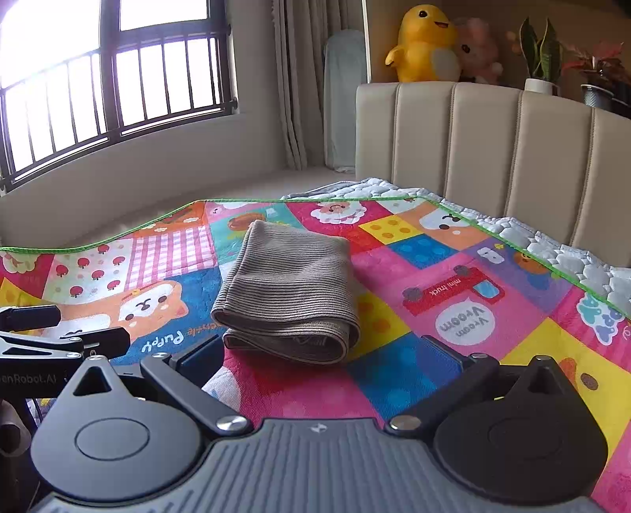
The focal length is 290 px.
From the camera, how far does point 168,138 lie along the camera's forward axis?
1232 mm

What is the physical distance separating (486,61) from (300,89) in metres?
1.005

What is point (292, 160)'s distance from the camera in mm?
1612

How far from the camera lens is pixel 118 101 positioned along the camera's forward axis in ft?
3.358

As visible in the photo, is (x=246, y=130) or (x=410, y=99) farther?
(x=246, y=130)

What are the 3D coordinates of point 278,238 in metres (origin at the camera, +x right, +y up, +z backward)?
(-0.058, 0.044, -0.421)

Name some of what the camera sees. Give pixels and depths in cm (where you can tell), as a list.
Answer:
- padded headboard (493, 134): 56.6 cm
- barred window (118, 82)
- brown ribbed garment (289, 298): 33.4 cm

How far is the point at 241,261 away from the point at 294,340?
12.7cm

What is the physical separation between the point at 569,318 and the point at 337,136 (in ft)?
4.799

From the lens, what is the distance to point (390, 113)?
782 mm

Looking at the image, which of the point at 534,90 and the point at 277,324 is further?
the point at 534,90

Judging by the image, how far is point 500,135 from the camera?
1.816 feet

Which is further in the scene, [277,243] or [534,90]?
[534,90]

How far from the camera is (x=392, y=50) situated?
79.2cm

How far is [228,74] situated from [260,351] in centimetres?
157.1

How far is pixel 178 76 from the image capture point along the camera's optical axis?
45.32 inches

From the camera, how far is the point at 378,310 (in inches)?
14.92

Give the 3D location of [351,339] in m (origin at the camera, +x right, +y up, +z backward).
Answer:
(0.036, -0.078, -0.321)
